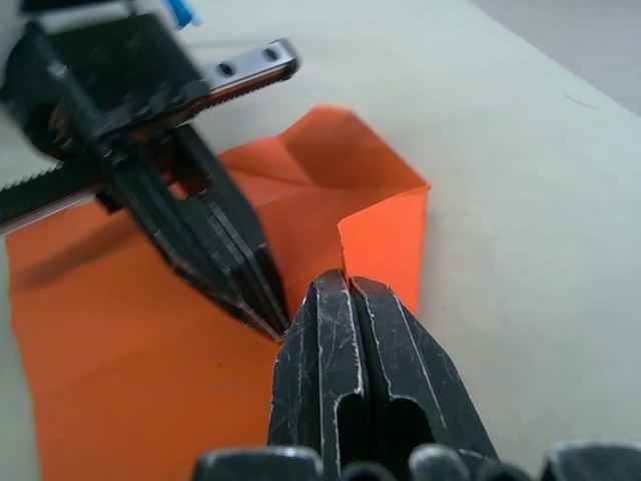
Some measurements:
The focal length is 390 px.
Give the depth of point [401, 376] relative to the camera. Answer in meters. Maybe 0.061 meters.
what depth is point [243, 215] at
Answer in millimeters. About 123 millimeters.
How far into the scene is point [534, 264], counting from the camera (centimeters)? I'd estimate 15.7 centimeters.
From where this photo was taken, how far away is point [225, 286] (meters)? Around 0.115 meters.
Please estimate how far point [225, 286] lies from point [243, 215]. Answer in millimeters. About 23 millimeters apart.
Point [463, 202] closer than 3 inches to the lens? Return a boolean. False
